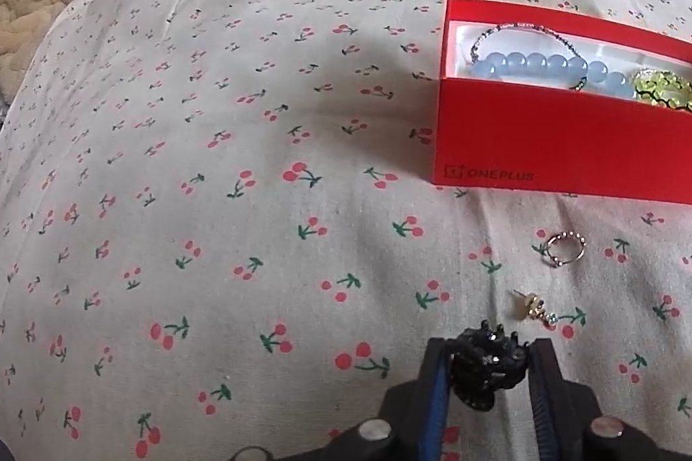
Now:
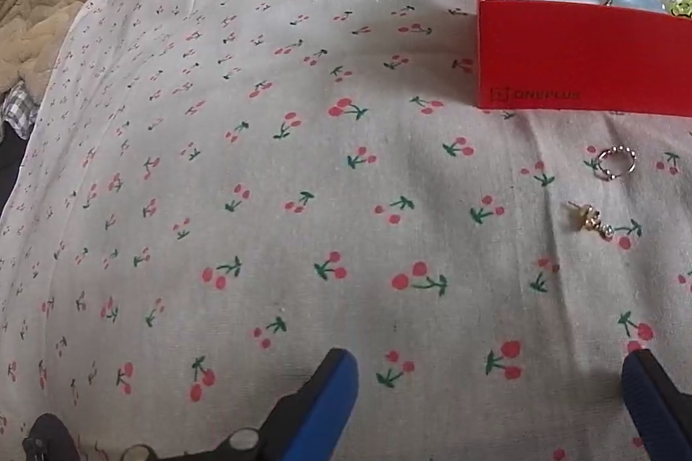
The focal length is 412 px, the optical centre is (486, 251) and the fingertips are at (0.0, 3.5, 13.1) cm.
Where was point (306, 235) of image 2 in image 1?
[253, 303]
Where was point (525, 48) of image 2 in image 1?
[482, 129]
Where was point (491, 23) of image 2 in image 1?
[450, 102]
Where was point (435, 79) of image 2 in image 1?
[392, 148]
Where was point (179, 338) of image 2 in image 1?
[125, 391]
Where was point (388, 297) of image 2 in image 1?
[331, 375]
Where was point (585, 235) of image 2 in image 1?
[528, 324]
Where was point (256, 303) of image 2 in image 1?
[201, 367]
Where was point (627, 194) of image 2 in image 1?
[573, 281]
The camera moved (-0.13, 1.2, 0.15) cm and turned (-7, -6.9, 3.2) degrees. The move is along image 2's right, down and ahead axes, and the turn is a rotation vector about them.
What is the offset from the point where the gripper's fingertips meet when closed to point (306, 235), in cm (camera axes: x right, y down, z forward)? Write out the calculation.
Same point in image 1: (253, 303)
Lens distortion: too large to triangulate
Estimated depth ≈ 13.5 cm
Right of the camera ≈ -6.3 cm
Down from the camera ≈ -0.6 cm
From the fingertips = (right, down, depth) - fingertips = (-6.3, -0.6, 13.5) - (0.0, 3.5, 13.1) = (-6.3, -4.1, 0.4) cm
Between the fingers? no
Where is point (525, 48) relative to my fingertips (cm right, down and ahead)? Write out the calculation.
Same point in image 1: (482, 129)
Lens distortion: too large to triangulate
Estimated depth ≈ 14.1 cm
Right of the camera ≈ 1.4 cm
Down from the camera ≈ -7.6 cm
From the fingertips = (right, down, depth) - fingertips = (1.4, -7.6, 14.1) - (0.0, 3.5, 13.1) = (1.4, -11.1, 1.0) cm
Between the fingers? no
